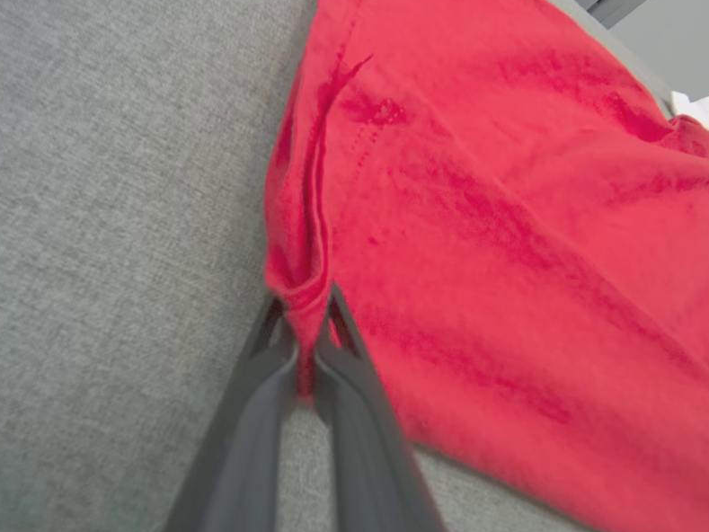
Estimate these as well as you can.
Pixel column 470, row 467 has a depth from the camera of 0.13m.
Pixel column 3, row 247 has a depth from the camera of 0.09m.
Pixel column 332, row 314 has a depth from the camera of 0.10m.
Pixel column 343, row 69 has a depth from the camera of 0.15m.
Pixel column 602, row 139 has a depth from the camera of 0.21m.
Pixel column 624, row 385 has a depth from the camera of 0.16m.
